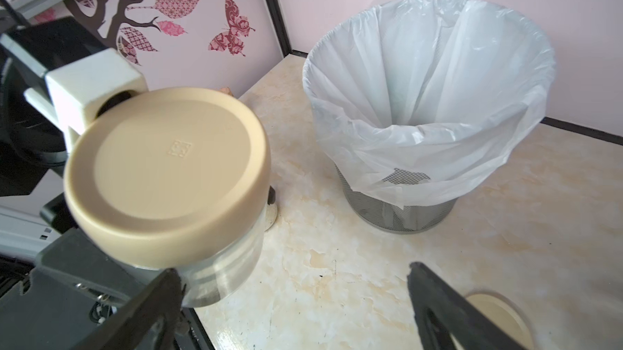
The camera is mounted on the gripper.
Going by the picture, should the lid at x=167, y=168 be shifted right or left to make it less off-centre?
right
To slide the lid away from the centre of the photo, which side of it should I push, left or right?
right
To centre the white bag at x=429, y=77, which direction would be productive to pan, right or left?
right
